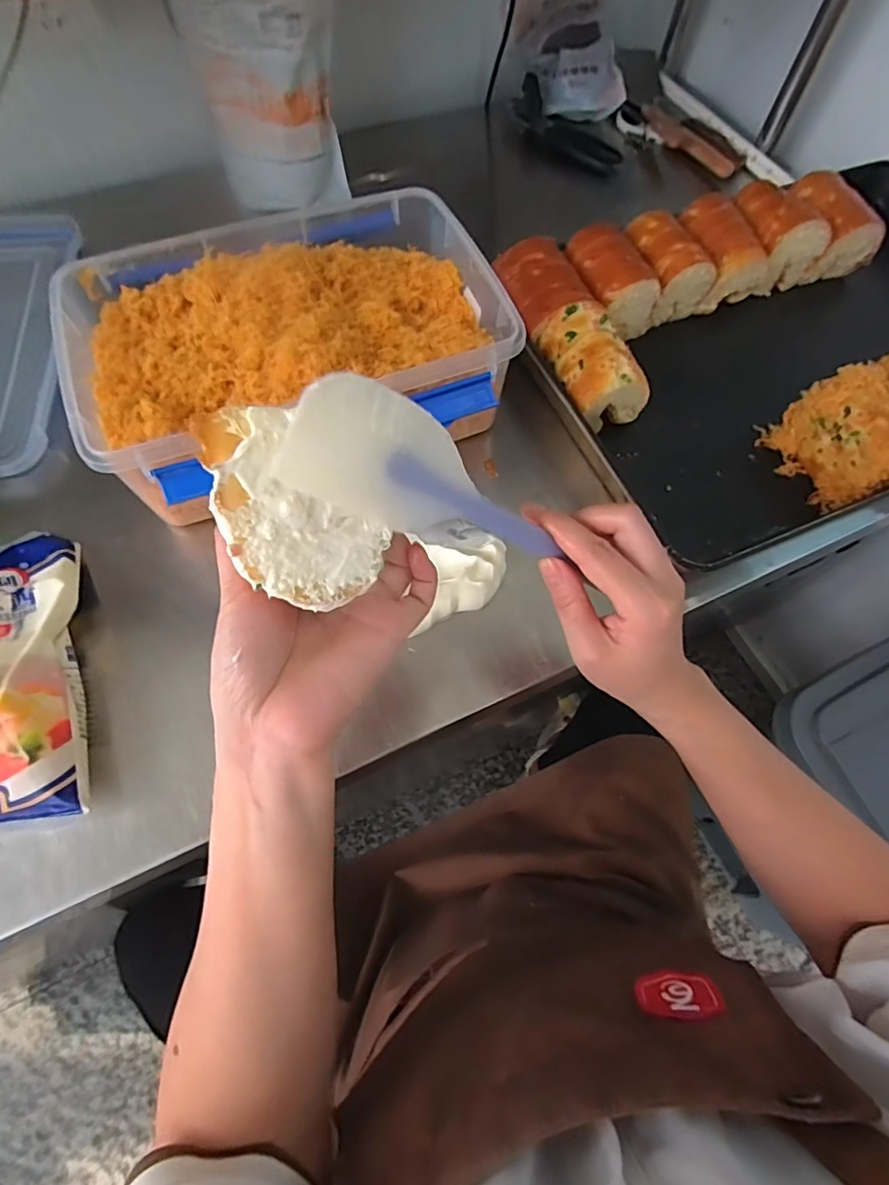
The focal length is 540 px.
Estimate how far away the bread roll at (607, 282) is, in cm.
56.0
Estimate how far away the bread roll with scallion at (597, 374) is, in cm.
50.7
